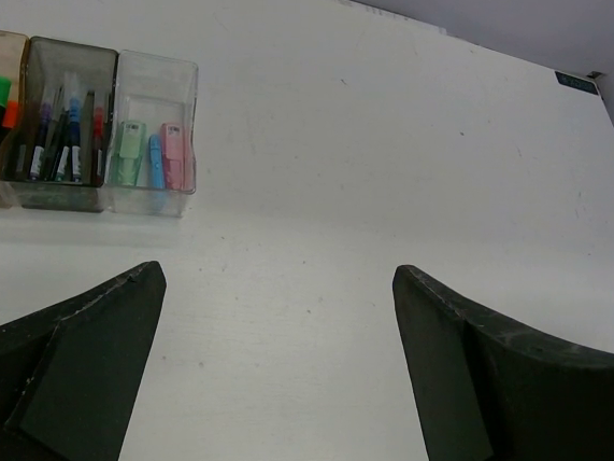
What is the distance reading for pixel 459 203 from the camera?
1.979 feet

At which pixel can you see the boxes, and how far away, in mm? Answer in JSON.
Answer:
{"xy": [97, 198], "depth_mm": 385}

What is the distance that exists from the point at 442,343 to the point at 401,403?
39.1cm

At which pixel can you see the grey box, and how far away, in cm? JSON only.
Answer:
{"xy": [69, 53], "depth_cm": 41.3}

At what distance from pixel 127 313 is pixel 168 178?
35.1 centimetres

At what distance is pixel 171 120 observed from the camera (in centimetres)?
48.5

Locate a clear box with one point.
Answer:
(172, 75)

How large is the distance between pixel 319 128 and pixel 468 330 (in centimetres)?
49.9

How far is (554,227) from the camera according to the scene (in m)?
0.655

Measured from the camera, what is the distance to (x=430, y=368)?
4.42 inches

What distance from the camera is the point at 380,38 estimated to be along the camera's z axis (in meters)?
0.683

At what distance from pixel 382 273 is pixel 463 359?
42.6cm

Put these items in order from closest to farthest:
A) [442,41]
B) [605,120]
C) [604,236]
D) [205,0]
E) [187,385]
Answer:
[187,385] < [205,0] < [604,236] < [442,41] < [605,120]

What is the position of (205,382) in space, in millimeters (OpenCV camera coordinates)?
(-95, 143, 394)

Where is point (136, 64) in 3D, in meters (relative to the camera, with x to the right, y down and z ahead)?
(-0.181, -0.176, 0.437)

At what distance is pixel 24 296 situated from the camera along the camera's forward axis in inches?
14.37

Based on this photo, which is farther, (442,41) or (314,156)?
(442,41)

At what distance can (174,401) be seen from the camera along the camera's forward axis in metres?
0.378

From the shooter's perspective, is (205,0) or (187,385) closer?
(187,385)

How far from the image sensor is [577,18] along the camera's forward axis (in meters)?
0.782
